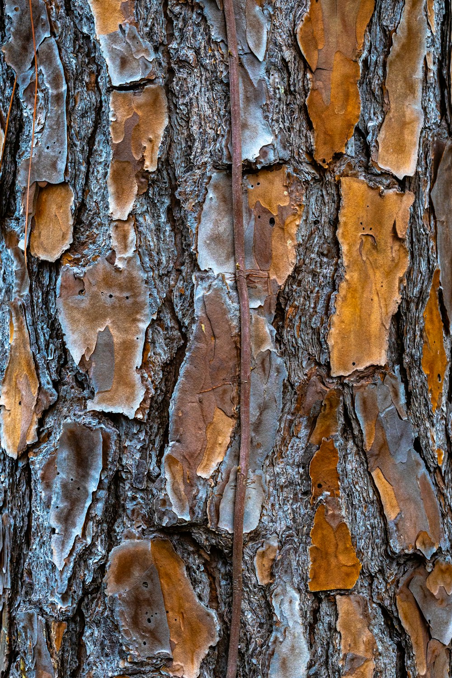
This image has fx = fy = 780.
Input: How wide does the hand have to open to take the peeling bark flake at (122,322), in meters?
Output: 0.040
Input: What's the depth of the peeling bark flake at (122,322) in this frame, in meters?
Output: 0.370
